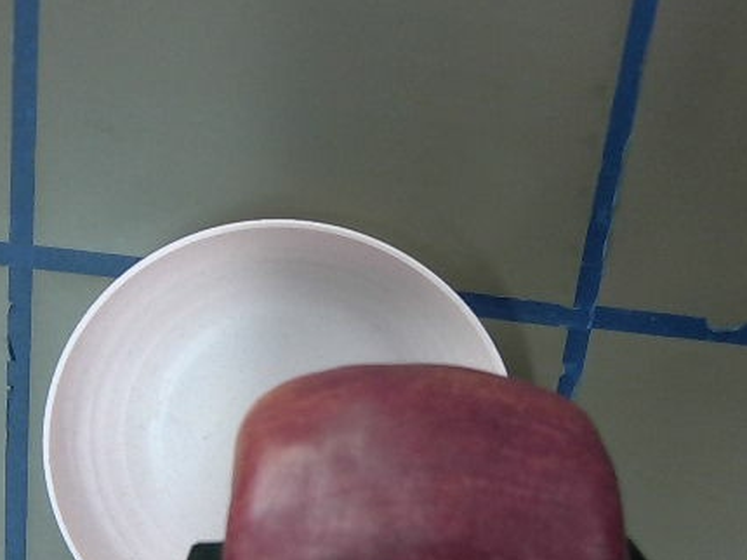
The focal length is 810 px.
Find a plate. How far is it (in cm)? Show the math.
Location: (245, 306)
Edge pixels: (55, 510), (407, 256)
Apparent span = √((407 - 55)² + (510 - 256)²) = 434 px
Physical span ≈ 18.0 cm
Depth = focal length · physical span / apparent span = 810 · 18.0 / 434 = 33.6 cm
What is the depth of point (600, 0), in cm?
32.0
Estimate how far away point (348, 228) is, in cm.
34.1
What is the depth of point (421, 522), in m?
0.12
